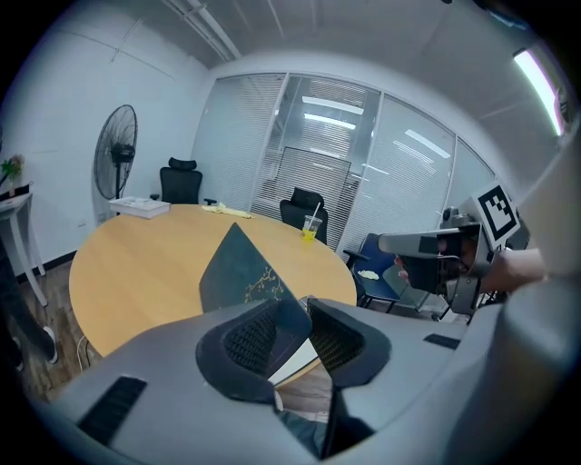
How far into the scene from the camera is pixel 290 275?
36.8cm

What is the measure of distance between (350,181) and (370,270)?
0.920 meters

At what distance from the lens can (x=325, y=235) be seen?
1.249 meters

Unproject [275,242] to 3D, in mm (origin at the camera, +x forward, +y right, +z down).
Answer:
(562, -62, 51)

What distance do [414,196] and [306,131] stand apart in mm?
1354

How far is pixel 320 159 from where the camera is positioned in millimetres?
1292

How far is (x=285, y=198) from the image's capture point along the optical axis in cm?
144.6

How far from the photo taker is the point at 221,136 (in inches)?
53.91

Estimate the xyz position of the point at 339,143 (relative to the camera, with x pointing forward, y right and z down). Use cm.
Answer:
(122.0, 49.8, -90.3)

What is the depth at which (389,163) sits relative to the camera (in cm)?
114.0

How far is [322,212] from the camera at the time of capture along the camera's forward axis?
1.284 metres

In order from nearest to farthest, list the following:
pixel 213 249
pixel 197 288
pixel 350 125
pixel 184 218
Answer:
pixel 197 288
pixel 213 249
pixel 184 218
pixel 350 125

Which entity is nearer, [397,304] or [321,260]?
[321,260]

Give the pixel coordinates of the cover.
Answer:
(238, 269)

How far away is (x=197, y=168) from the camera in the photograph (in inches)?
59.24

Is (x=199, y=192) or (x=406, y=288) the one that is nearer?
(x=406, y=288)

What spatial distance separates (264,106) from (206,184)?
45.99 inches

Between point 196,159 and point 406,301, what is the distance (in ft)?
10.708
